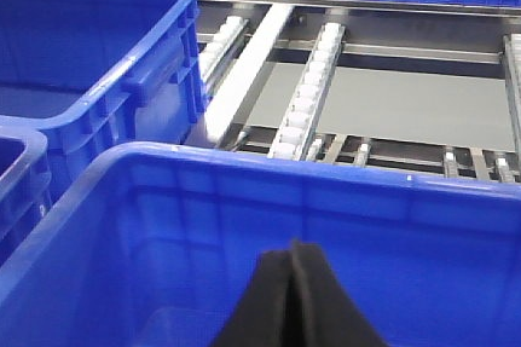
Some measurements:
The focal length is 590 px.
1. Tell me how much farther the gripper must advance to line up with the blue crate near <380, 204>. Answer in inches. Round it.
Still 10 inches.
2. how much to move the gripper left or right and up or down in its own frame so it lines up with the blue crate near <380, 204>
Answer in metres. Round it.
Move 0.06 metres right and 0.11 metres down.
